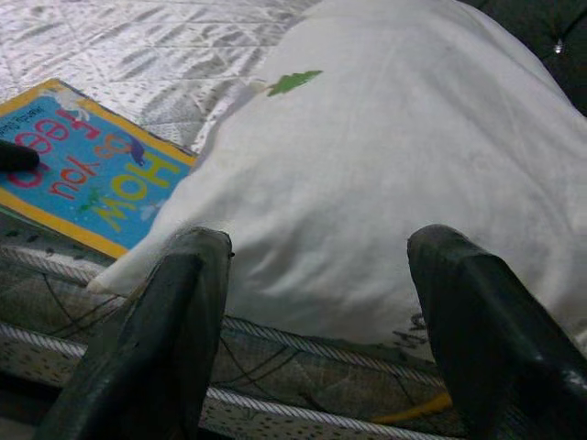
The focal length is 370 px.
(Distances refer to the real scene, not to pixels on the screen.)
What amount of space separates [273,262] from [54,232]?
0.196 metres

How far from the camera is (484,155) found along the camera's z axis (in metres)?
0.229

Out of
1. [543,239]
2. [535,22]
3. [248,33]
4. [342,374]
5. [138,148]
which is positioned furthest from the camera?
[248,33]

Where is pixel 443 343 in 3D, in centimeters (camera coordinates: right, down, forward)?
(3.3, 2.8, 8.4)

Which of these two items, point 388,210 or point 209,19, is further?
point 209,19

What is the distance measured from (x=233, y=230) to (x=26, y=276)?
186 mm

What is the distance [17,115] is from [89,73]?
0.178m

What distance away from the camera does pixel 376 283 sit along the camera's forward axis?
8.74 inches

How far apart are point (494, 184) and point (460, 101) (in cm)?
7.9

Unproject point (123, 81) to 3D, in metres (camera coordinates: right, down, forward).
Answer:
(-0.230, -0.182, 0.499)

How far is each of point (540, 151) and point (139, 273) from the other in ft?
0.878

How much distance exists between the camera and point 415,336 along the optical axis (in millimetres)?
230

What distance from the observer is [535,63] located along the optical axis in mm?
362

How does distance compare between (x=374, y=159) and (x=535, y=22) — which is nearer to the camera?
(x=374, y=159)

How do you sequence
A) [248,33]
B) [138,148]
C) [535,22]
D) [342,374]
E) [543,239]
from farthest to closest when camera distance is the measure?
1. [248,33]
2. [535,22]
3. [138,148]
4. [342,374]
5. [543,239]

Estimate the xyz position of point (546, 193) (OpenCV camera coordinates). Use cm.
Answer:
(14.4, -1.3, 21.5)

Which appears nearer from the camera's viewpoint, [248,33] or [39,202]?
[39,202]

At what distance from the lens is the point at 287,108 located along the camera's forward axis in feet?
0.910

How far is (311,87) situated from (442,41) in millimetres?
132

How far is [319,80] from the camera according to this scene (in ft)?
0.971

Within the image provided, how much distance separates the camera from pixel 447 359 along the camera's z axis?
0.270 feet

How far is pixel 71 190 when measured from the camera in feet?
1.058

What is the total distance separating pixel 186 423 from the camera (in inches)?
2.63
